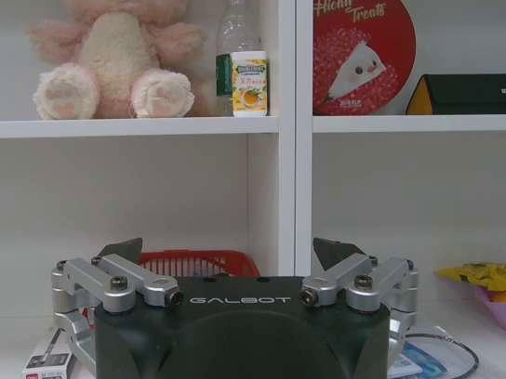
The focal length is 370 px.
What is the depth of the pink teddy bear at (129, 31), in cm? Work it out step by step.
Physical span ≈ 23.6 cm
Edges: (30, 34), (200, 30)
Span in the image = √((200 − 30)² + (34 − 30)²) = 170 px
Distance = focal length × physical span / span in the image = 370 × 23.6 / 170 = 51.4 cm
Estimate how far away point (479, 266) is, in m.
0.623
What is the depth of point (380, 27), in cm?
55.8
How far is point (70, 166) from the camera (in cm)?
63.1
